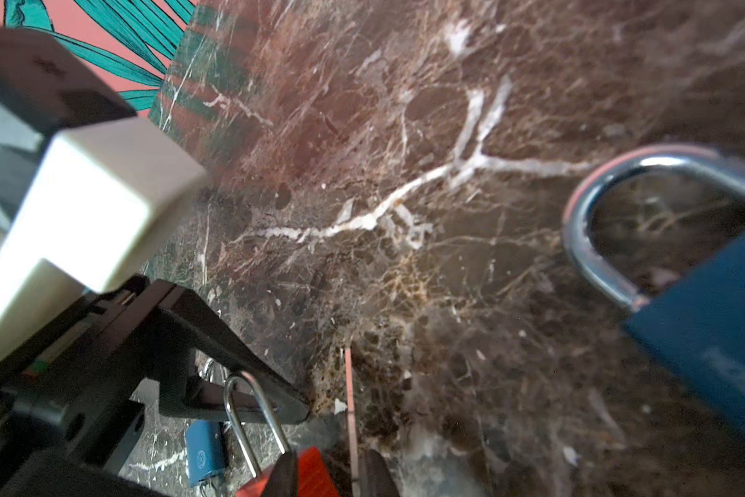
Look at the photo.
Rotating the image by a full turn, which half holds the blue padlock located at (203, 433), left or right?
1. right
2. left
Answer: 2
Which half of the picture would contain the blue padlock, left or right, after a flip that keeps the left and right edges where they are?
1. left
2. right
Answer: 1
